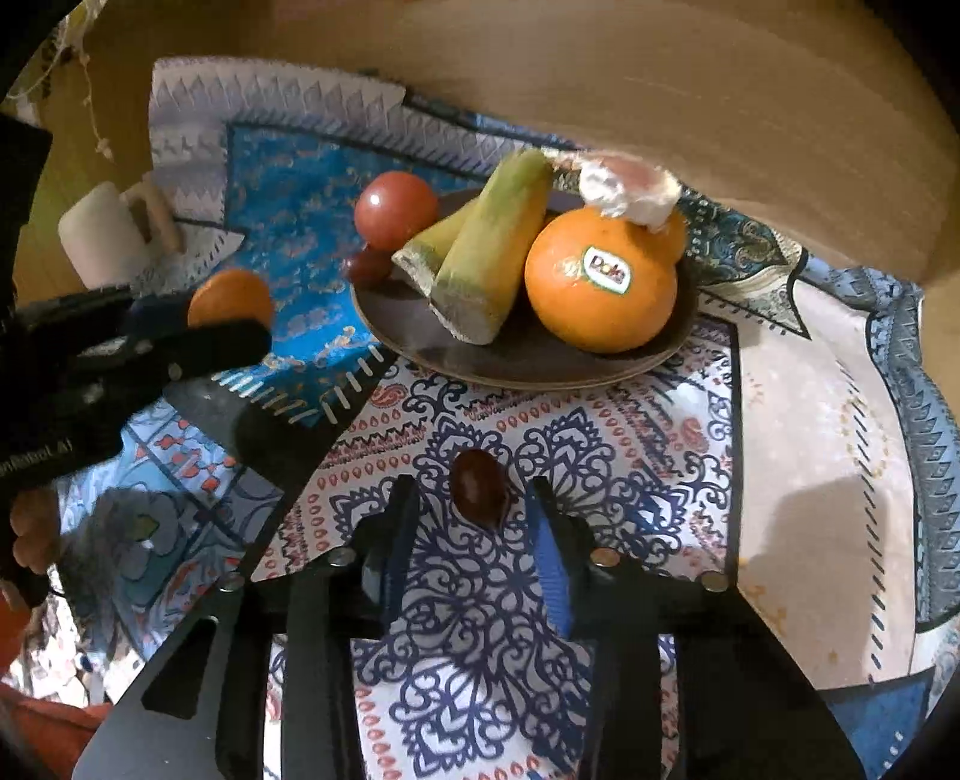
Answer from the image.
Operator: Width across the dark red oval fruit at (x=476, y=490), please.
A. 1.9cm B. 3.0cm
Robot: A. 1.9cm
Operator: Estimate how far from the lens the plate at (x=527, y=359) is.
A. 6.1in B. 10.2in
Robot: A. 6.1in
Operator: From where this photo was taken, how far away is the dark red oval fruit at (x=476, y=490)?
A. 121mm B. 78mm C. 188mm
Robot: A. 121mm
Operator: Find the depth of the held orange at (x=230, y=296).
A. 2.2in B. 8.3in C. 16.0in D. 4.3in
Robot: D. 4.3in
